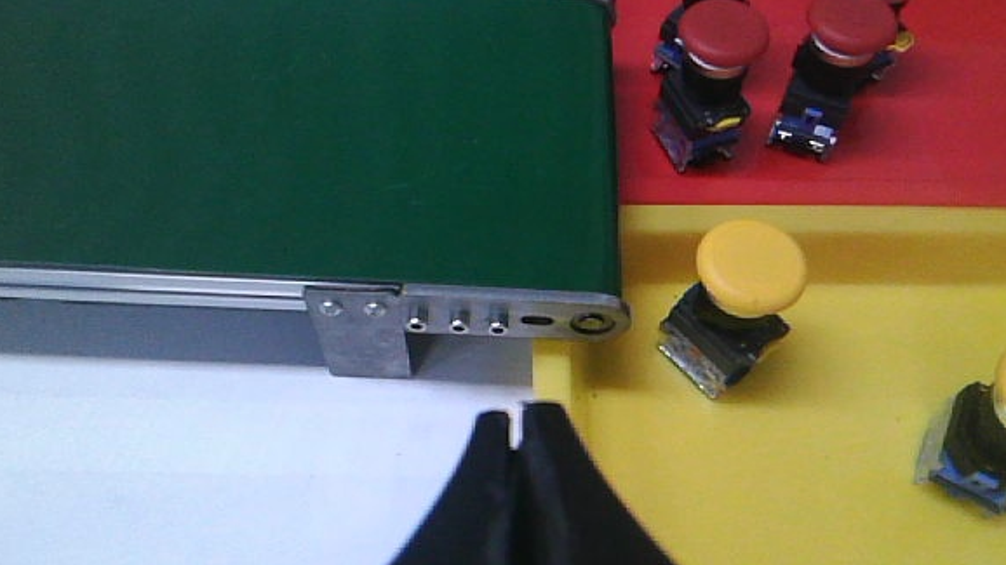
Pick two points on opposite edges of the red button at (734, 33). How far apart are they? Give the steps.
Actual size ≈ 3.6 cm
Endpoints: (679, 33), (768, 33)
Size in pixels = 768 − 679 = 89 px
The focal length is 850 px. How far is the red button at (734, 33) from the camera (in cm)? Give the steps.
Depth = focal length × actual size ÷ size in pixels = 850 × 3.6 ÷ 89 = 34.4 cm
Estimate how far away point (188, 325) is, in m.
0.36
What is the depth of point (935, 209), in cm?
36.8
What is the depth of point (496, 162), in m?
0.33
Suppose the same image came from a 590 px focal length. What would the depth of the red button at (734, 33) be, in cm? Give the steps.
Depth = focal length × actual size ÷ size in pixels = 590 × 3.6 ÷ 89 = 23.9 cm
